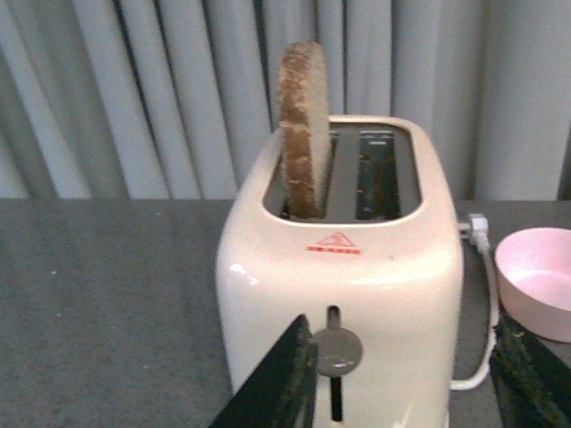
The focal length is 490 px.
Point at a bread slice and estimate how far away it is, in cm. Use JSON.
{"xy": [302, 69], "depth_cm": 27.2}
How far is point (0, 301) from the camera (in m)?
0.450
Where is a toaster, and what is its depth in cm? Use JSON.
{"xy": [370, 269], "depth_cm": 22.0}
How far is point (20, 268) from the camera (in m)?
0.495
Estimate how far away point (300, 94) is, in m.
0.269
